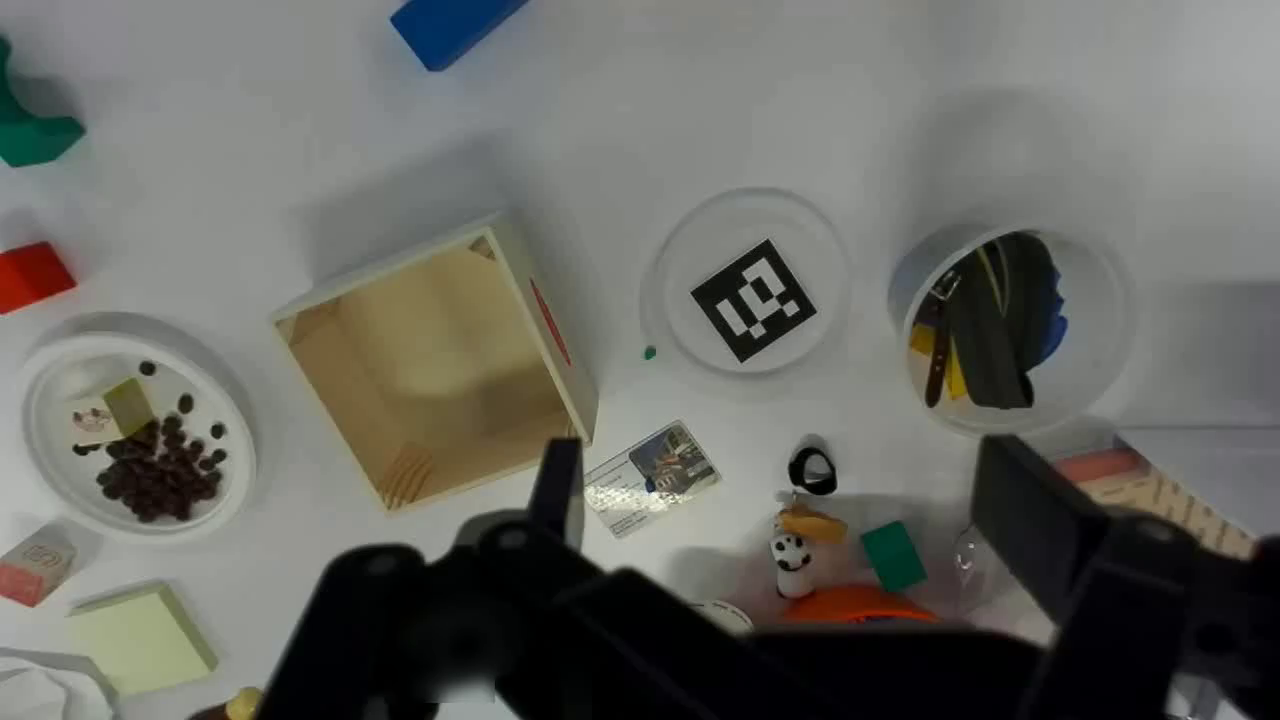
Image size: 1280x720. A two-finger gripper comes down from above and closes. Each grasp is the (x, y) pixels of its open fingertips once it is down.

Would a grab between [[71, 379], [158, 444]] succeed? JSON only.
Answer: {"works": true}

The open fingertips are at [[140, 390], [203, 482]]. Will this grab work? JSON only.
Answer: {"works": false, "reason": "finger_hits_object"}

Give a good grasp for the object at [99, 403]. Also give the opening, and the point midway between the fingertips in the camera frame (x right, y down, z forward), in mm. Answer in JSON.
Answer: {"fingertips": [[83, 372], [152, 443]], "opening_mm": 58, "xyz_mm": [-333, 28, 464]}

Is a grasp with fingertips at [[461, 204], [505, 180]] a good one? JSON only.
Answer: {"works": false, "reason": "slips"}

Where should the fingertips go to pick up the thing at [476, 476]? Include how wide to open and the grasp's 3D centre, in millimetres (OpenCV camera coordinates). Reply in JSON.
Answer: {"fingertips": [[525, 331], [568, 314]], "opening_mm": 27, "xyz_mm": [-55, -24, 415]}

